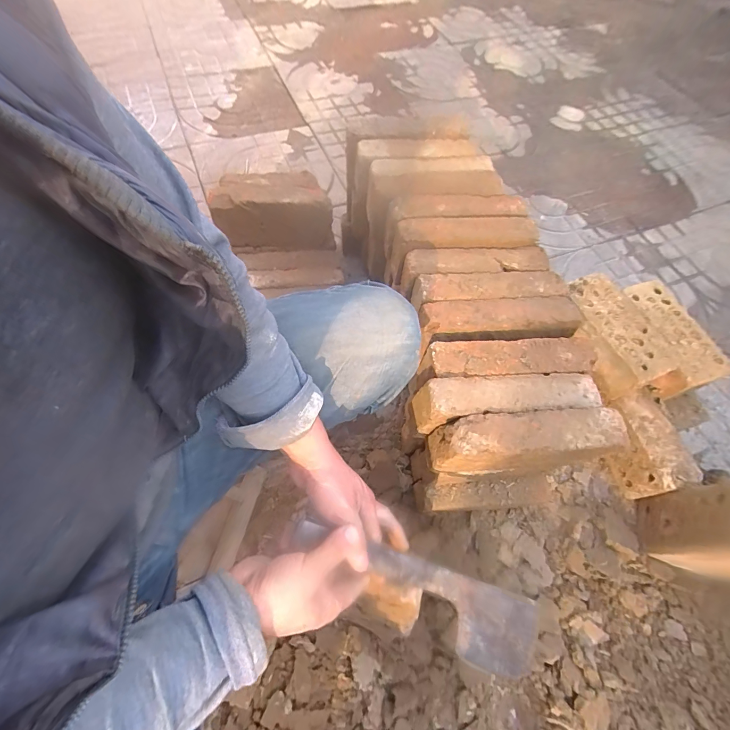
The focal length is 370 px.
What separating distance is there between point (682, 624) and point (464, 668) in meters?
0.421

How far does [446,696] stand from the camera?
1.833 feet

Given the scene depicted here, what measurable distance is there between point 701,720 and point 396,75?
206.6 cm

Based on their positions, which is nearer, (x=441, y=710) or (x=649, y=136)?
(x=441, y=710)

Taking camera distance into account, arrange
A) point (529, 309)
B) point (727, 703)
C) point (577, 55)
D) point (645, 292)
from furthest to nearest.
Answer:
point (577, 55) > point (645, 292) > point (727, 703) > point (529, 309)

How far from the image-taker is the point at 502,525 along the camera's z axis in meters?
0.716

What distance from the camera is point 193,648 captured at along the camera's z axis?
0.253 m

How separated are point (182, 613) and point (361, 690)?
437 millimetres

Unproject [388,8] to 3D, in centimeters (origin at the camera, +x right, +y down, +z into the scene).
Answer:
(11.9, -178.9, 184.3)

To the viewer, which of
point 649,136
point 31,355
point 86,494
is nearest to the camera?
point 31,355

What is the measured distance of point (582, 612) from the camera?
2.104ft

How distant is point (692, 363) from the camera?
0.727 meters

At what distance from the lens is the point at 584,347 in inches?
20.11

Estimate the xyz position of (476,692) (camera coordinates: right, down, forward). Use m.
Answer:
(0.170, 0.499, 0.559)

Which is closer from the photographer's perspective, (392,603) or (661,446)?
(392,603)

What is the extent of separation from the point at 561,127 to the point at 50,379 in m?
1.875

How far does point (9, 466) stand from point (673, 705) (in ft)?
3.064

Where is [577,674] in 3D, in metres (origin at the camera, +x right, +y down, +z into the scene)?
(0.341, 0.497, 0.589)

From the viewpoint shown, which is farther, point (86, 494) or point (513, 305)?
point (513, 305)

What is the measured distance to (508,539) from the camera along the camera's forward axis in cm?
70.5

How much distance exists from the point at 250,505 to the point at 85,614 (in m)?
0.494

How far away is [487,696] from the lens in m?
0.566

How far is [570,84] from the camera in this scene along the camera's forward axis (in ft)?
5.947
